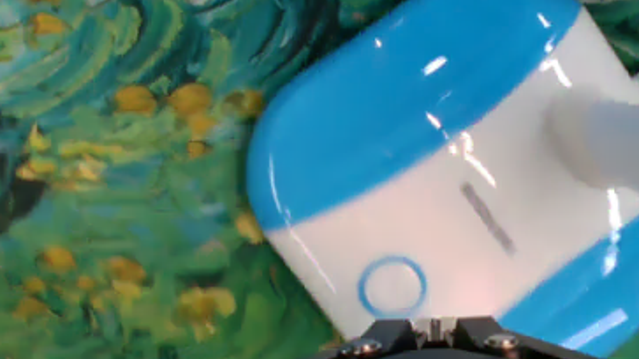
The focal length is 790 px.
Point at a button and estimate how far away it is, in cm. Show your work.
Location: (393, 282)
Endpoints: (359, 286), (425, 286)
Span in the image = 425 - 359 = 66 px
Real span ~ 2.6 cm
Distance = focal length * real span / span in the image = 790 * 2.6 / 66 = 31.1 cm
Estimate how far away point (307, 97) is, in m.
0.308
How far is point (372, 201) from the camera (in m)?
0.311
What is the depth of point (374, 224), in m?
0.312
